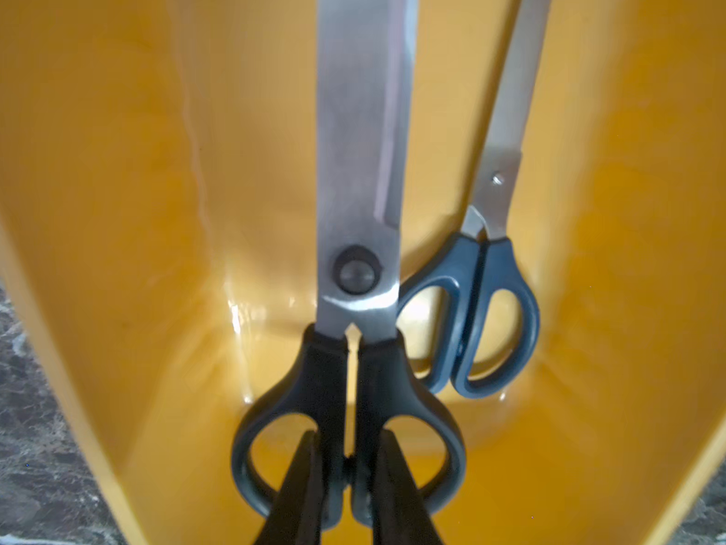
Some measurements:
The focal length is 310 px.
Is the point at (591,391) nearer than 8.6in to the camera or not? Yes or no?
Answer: yes
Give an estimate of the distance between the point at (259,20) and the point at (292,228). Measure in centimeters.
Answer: Around 6cm.
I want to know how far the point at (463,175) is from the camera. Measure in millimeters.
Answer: 117mm.
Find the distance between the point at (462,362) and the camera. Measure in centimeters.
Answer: Maybe 13cm.
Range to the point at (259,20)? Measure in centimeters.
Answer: Roughly 10cm from the viewpoint.
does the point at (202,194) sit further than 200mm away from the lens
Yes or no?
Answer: no
